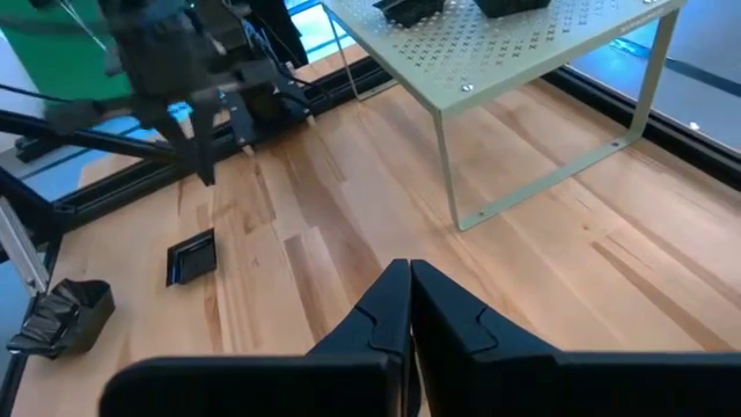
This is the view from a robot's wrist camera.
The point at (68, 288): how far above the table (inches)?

Its height is 1.5 inches.

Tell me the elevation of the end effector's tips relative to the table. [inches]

I'd estimate 8.8 inches.

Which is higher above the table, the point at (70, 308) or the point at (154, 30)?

It's the point at (154, 30).

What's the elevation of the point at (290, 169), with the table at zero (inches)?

Its height is 0.0 inches.

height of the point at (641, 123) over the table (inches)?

It's 0.8 inches up.

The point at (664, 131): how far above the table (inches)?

It's 0.6 inches up.

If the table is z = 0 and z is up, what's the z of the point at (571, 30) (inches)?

Its height is 6.0 inches.

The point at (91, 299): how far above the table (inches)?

Its height is 1.2 inches.

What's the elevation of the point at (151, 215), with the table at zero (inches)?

Its height is 0.0 inches.

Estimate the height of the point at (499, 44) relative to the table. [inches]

Its height is 6.0 inches.

